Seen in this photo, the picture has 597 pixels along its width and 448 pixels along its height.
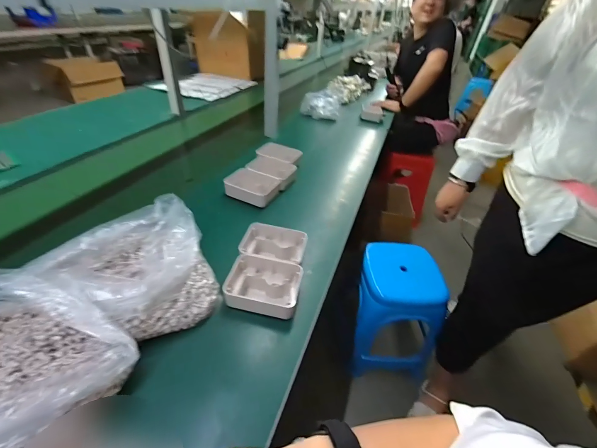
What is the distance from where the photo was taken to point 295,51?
2.365 m

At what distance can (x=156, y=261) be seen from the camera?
46.5cm

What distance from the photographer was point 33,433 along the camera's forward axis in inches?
10.86

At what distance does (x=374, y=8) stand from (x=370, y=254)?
80.06 inches

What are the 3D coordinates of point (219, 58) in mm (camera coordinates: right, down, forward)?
(-448, -938, 1553)

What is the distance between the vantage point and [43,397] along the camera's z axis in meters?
0.280

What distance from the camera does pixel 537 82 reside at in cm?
60.2

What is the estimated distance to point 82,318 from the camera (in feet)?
1.174

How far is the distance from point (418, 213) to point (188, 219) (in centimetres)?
166.3

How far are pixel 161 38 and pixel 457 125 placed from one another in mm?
1517

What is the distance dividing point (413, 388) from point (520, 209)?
765 millimetres

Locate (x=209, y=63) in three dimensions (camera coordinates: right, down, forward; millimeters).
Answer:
(-520, -939, 1599)

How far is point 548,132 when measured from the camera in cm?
59.1

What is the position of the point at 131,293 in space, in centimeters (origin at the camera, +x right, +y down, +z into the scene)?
(-23.2, 9.7, 38.0)

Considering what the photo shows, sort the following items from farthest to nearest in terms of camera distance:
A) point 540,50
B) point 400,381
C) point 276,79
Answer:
point 400,381, point 276,79, point 540,50

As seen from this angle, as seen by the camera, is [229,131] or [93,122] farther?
[229,131]

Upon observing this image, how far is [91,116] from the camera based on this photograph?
1.020 metres

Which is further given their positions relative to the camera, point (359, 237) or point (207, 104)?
point (359, 237)

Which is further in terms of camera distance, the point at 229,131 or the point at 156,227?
the point at 229,131

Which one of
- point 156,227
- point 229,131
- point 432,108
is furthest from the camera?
point 432,108

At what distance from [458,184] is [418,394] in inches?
31.22

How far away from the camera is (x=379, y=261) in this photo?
1.006 m

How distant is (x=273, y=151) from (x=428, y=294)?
70.1cm
